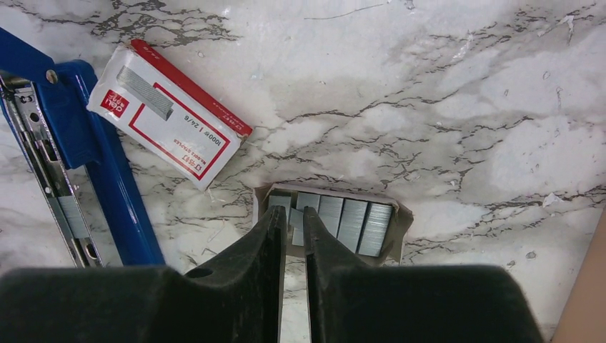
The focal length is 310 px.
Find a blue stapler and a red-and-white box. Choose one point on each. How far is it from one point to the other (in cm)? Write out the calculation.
Blue stapler: pixel (68, 139), depth ≈ 14.1 cm
Red-and-white box: pixel (146, 96), depth ≈ 14.2 cm
Offset across the image ≈ 4.1 cm
Depth offset = 14.2 - 14.1 = 0.1 cm
Total distance = √(offset across the image² + depth offset²) = √(4.1² + 0.1²) = 4.1 cm
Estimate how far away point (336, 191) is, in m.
0.173
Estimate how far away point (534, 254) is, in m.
0.185
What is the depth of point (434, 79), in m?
0.149
